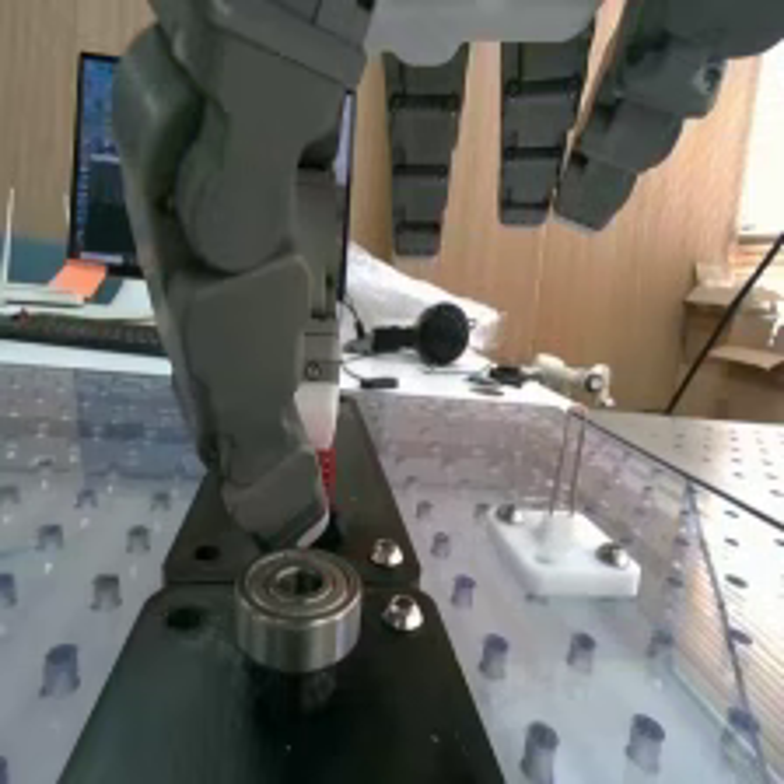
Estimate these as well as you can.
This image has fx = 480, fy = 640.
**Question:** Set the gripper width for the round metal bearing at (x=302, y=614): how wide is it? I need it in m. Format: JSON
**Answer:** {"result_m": 0.022}

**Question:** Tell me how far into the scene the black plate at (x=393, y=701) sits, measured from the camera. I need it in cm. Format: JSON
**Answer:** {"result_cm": 9.1}

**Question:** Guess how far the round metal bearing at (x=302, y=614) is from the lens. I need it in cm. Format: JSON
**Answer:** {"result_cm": 8.3}

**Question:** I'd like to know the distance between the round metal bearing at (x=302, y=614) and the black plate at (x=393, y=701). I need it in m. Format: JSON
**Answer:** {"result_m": 0.023}

